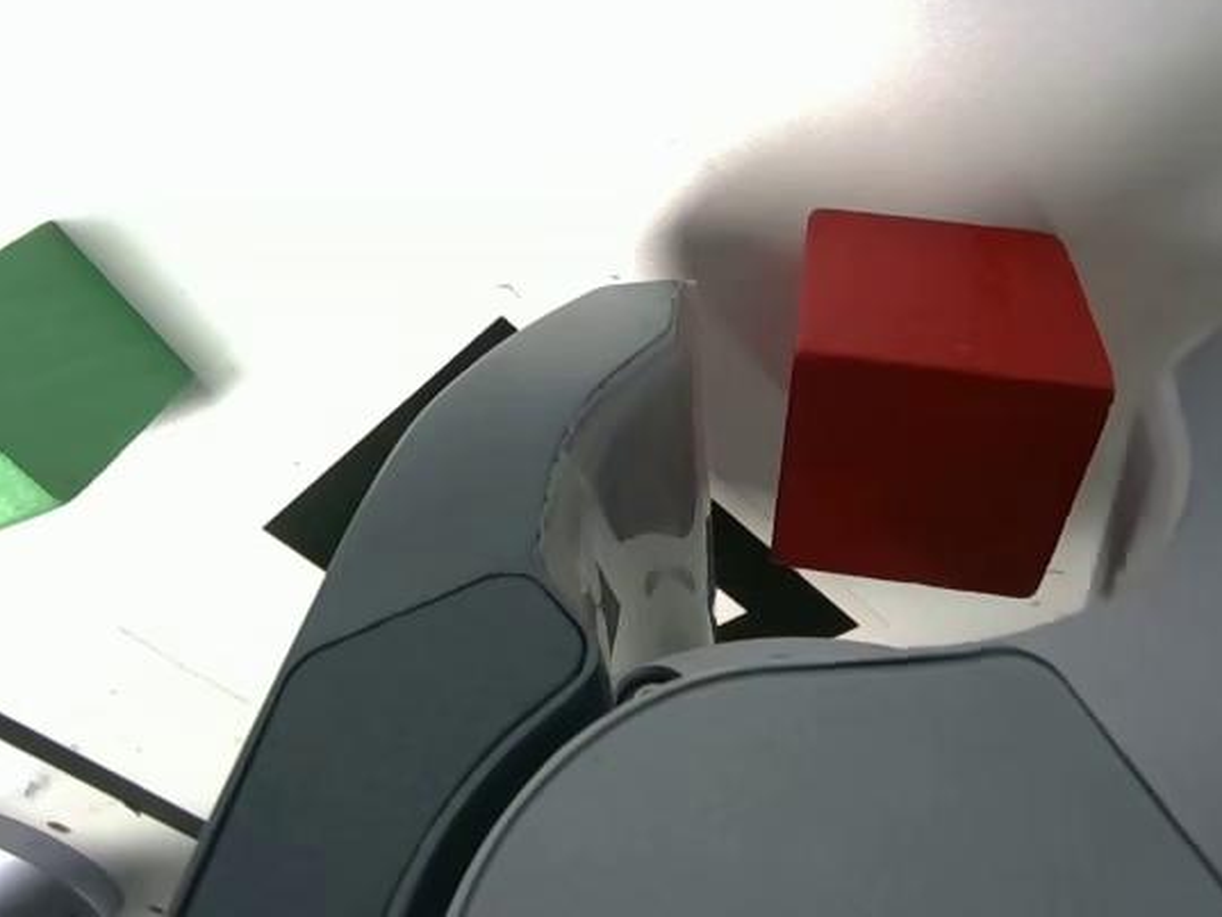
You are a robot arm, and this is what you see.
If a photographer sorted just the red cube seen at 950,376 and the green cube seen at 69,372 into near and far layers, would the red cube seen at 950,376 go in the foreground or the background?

The foreground

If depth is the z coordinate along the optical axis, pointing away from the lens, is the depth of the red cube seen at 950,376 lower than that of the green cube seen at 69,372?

Yes

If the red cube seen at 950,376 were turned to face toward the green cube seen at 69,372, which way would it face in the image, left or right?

Left

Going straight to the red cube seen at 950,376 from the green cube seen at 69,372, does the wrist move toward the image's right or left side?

Right

